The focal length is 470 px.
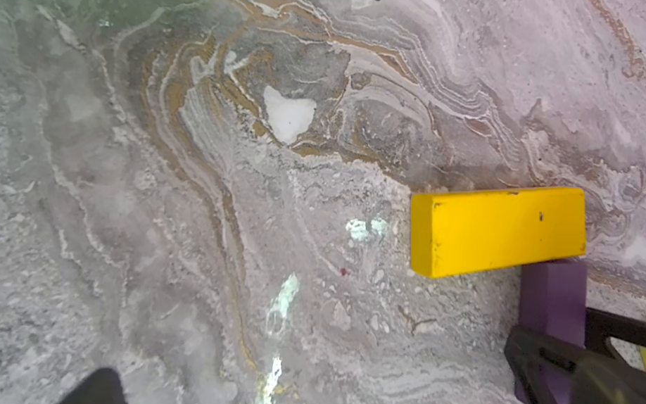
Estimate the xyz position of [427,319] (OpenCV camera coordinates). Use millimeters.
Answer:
(45, 45, 208)

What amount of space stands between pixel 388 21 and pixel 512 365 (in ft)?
0.494

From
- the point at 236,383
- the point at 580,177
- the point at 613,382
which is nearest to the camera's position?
the point at 613,382

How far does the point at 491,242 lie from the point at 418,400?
6.8cm

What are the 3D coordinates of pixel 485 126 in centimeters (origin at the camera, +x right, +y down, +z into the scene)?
(7.6, -3.3, 21.4)

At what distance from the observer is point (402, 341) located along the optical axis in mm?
204

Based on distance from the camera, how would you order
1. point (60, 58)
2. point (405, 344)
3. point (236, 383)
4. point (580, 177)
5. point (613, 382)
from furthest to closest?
point (580, 177)
point (405, 344)
point (236, 383)
point (60, 58)
point (613, 382)

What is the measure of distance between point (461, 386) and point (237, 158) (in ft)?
0.448

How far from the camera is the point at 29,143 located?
143 mm

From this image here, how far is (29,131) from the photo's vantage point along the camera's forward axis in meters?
0.143

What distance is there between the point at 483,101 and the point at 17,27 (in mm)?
180

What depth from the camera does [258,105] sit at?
0.169m

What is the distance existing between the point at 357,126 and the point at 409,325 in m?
0.080

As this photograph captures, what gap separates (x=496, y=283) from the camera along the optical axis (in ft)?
0.732

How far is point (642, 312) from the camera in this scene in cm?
27.0

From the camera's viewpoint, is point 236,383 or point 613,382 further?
point 236,383

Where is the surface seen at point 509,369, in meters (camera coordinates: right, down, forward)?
(0.088, 0.071, 0.231)

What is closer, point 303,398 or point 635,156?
point 303,398

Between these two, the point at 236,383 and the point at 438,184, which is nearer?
the point at 236,383

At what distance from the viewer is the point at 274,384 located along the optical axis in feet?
0.598

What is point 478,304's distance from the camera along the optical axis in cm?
21.9

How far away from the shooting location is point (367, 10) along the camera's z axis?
183 mm

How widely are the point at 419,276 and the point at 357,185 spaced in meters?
0.047
